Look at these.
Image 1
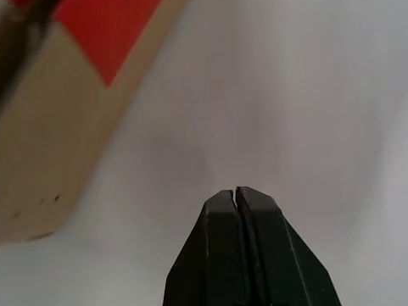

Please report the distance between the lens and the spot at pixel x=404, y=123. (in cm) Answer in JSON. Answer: {"value_cm": 11.8}
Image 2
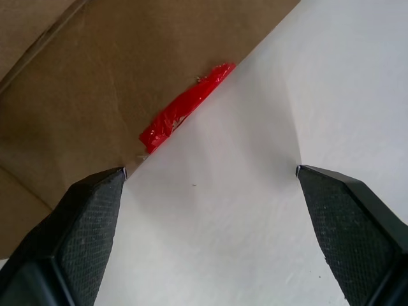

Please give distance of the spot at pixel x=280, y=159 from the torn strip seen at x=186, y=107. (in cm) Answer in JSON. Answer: {"value_cm": 4.6}
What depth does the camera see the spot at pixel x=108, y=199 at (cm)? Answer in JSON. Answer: {"value_cm": 8.2}
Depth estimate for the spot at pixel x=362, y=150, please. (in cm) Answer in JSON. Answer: {"value_cm": 10.7}
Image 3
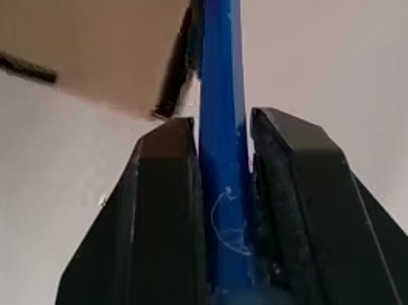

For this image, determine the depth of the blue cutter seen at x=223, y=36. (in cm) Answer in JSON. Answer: {"value_cm": 9.9}
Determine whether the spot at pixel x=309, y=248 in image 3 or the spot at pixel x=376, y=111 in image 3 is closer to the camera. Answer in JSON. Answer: {"value": "spot at pixel x=309, y=248 in image 3"}
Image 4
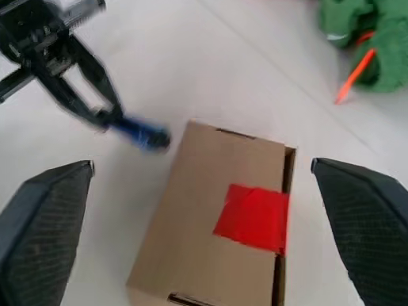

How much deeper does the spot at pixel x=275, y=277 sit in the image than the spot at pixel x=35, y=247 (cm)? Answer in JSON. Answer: {"value_cm": 13.2}
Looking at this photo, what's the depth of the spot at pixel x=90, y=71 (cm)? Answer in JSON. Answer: {"value_cm": 21.9}
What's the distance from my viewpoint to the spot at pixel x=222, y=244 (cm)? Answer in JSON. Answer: {"value_cm": 20.8}
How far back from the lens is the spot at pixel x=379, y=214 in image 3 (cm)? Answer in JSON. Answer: {"value_cm": 7.0}
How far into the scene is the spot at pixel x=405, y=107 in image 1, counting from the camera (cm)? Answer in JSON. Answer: {"value_cm": 11.9}
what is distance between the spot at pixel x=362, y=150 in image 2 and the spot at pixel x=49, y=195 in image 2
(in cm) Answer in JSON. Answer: {"value_cm": 13.4}
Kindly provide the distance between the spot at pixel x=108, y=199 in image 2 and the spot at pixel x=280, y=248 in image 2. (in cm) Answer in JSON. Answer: {"value_cm": 7.4}
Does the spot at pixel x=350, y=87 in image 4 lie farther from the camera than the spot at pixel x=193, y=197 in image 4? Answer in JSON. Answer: {"value": true}
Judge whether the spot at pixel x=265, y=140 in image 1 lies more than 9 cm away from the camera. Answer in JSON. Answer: {"value": true}
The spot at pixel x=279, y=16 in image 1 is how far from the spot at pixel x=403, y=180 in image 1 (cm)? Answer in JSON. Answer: {"value_cm": 7.5}
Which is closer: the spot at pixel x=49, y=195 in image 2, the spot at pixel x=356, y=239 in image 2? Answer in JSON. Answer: {"value": "spot at pixel x=356, y=239 in image 2"}
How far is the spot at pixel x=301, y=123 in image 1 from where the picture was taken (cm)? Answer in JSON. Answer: {"value_cm": 11.9}
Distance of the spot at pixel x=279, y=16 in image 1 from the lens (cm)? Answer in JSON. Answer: {"value_cm": 12.7}
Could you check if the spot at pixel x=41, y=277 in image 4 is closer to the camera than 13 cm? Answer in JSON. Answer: {"value": true}
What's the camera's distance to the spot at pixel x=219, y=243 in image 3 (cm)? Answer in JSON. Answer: {"value_cm": 7.1}
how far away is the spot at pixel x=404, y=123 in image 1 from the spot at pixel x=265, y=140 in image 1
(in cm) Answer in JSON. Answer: {"value_cm": 5.1}
